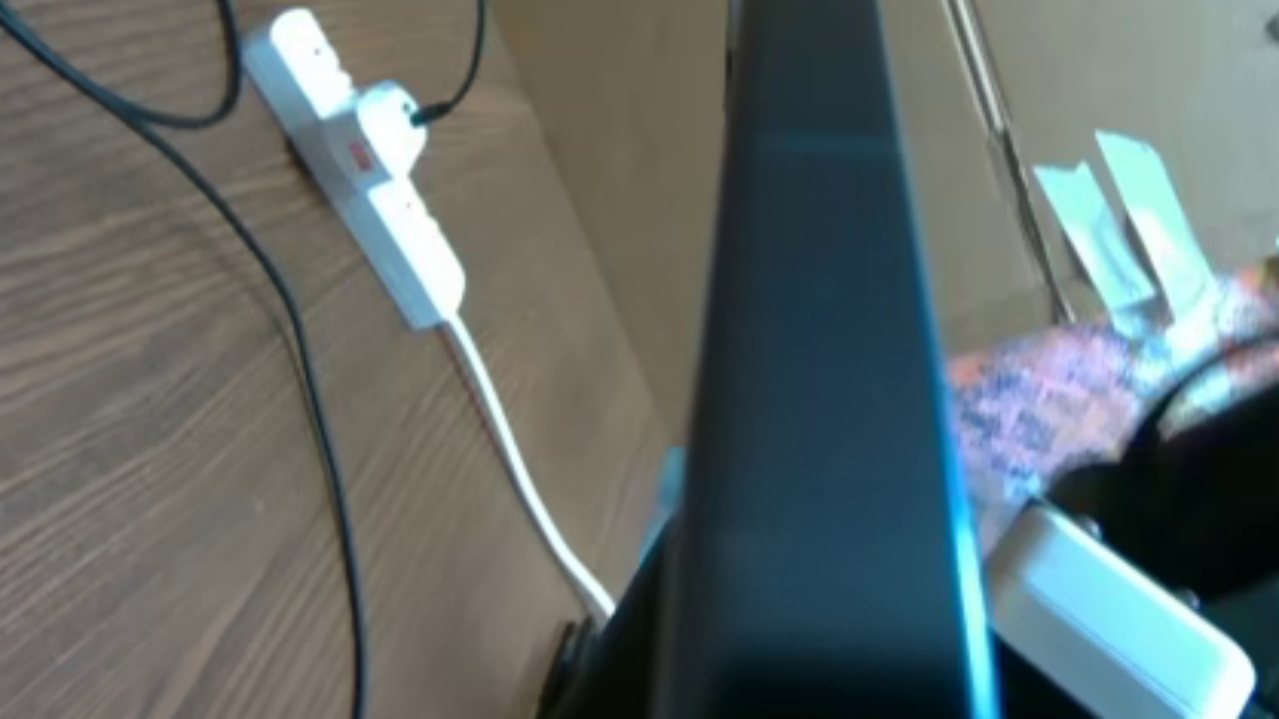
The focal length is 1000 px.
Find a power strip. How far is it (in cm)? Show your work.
Location: (353, 136)
Opposite edges: (282, 13), (462, 291)
Size in pixels = √((462 − 282)² + (291 − 13)²) = 331 px
Real size ≈ 20.0 cm
Distance = focal length × real size ÷ size in pixels = 1000 × 20.0 ÷ 331 = 60.4 cm
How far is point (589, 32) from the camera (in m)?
1.007
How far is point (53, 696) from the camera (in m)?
0.320
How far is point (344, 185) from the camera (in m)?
0.577
